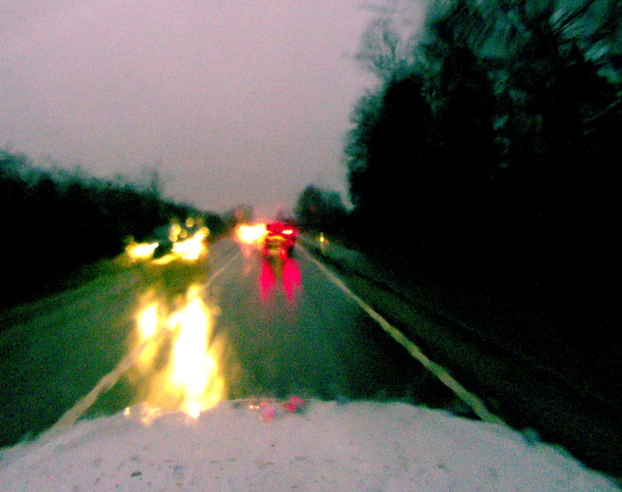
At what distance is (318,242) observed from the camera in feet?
75.2

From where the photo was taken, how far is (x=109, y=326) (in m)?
7.13

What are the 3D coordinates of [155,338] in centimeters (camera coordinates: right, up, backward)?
(-211, -123, -624)

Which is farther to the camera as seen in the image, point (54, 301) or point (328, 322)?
point (54, 301)

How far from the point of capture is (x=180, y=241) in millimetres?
15332

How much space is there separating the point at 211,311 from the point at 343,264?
1121cm

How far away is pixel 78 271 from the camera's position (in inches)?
835

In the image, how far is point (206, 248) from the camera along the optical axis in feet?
51.9

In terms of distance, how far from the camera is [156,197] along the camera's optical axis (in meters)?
36.7

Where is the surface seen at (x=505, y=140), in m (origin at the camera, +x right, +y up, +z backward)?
(7.77, 4.24, -19.66)

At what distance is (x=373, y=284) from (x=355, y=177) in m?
21.6

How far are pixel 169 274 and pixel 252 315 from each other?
27.4 feet

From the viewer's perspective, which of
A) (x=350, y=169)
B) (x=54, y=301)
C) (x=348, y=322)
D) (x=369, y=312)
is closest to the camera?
(x=348, y=322)

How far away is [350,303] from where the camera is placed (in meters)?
9.05

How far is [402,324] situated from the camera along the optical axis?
731 centimetres

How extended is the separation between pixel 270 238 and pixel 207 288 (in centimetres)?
1047

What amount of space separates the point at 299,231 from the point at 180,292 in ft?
25.6

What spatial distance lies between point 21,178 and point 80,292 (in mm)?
8129

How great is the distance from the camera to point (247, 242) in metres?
21.7

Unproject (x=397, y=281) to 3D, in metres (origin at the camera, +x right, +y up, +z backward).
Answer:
(2.38, -0.98, -13.52)

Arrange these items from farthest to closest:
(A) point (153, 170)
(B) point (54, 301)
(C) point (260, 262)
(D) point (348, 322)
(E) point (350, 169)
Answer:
(A) point (153, 170) > (E) point (350, 169) > (C) point (260, 262) > (B) point (54, 301) > (D) point (348, 322)

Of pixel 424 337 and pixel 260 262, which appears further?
pixel 260 262
